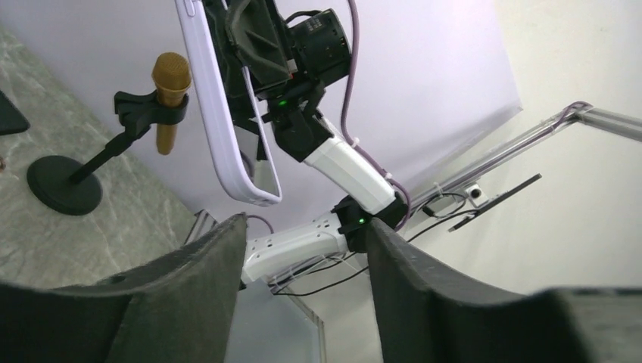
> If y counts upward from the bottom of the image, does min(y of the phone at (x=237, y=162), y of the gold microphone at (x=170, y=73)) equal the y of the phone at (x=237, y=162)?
yes
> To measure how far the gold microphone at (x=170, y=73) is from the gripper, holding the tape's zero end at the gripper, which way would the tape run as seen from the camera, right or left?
left
